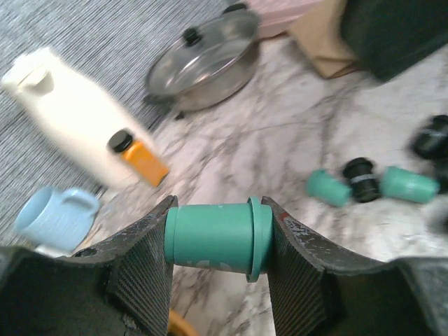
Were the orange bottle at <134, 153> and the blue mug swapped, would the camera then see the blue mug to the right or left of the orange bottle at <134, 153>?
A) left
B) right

B

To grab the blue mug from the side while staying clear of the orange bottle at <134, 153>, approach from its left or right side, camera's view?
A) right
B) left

B

